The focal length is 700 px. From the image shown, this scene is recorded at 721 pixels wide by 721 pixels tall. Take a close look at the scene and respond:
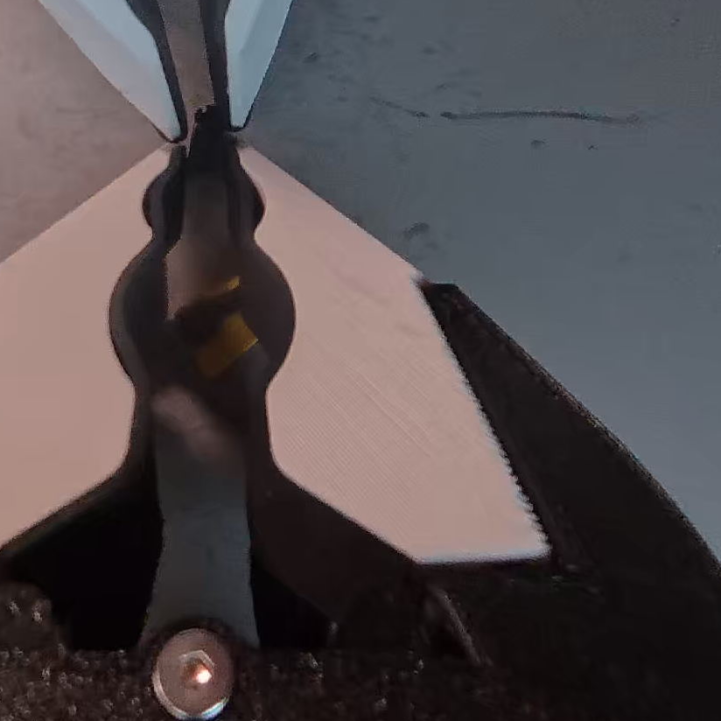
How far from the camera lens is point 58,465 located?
0.231 ft

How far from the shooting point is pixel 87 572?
71 millimetres

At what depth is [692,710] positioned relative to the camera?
66mm

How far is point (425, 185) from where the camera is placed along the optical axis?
0.504ft

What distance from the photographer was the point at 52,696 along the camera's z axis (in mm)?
53

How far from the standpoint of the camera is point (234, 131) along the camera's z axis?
0.476ft

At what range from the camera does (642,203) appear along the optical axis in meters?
0.161
